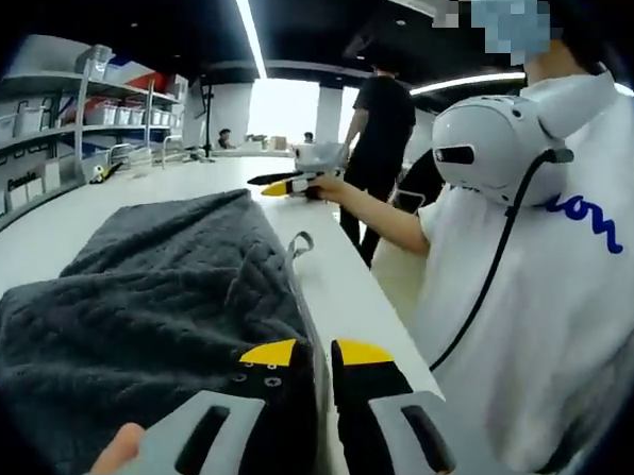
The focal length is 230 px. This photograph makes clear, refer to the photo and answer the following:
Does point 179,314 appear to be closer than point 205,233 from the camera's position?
Yes

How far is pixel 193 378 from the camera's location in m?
0.100

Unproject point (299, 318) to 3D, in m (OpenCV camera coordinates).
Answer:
(-0.013, 0.060, 0.161)

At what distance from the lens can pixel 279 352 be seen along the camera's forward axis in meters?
0.095

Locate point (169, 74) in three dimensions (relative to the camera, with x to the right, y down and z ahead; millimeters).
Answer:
(-3184, -3577, 3138)

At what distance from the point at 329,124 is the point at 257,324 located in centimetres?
645.1

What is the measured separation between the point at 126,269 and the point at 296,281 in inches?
7.37

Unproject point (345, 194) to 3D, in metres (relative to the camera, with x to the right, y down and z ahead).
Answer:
(0.062, -0.094, 0.493)

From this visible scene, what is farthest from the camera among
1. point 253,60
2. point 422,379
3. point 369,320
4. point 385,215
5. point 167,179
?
point 253,60

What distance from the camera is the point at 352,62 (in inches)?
159.08

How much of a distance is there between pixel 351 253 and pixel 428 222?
183mm

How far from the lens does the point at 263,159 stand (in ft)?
4.859

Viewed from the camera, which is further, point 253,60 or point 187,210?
point 253,60

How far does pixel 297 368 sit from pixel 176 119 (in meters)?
4.936

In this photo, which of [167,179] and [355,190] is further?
[167,179]

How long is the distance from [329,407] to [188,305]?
0.419ft

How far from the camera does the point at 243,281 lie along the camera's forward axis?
0.180m

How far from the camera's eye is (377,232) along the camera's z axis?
0.464 meters

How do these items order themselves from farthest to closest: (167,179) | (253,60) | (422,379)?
1. (253,60)
2. (167,179)
3. (422,379)

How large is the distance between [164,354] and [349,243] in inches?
10.18

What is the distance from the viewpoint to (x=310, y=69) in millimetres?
4571

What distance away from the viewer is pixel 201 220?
12.31 inches

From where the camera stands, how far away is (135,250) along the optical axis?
0.206 meters
